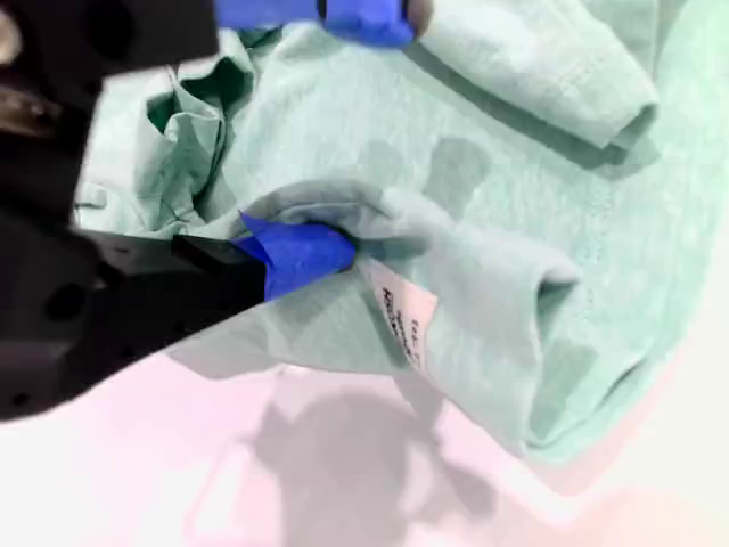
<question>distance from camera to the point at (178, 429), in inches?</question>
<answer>6.4 in</answer>
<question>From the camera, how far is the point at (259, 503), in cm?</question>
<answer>13.9 cm</answer>
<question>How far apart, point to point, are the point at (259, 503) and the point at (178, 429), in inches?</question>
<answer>1.7 in</answer>
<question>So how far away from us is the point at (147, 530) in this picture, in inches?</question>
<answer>6.5 in</answer>
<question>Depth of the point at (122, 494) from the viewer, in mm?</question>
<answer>174 mm</answer>
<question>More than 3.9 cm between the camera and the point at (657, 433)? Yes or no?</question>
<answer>yes</answer>
